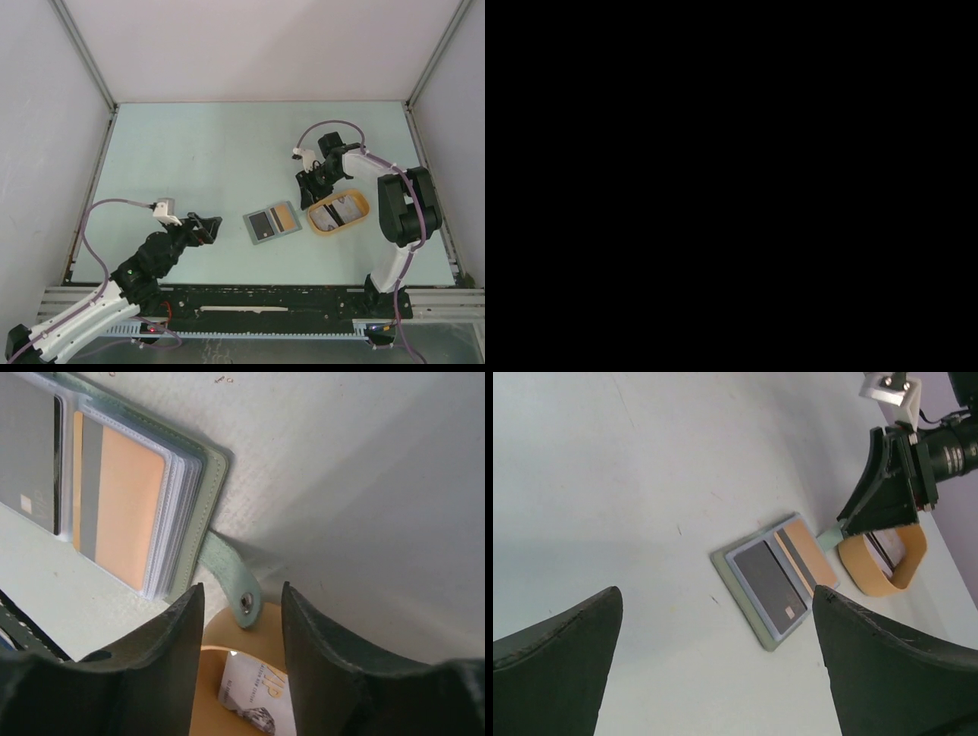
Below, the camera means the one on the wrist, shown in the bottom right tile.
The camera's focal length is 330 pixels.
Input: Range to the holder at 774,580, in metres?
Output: 0.326
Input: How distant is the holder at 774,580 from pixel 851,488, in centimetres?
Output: 28.1
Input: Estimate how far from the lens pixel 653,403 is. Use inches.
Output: 13.2
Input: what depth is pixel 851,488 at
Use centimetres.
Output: 52.7
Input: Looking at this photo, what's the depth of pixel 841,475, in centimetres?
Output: 52.5
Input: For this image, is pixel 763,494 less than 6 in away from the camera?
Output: no
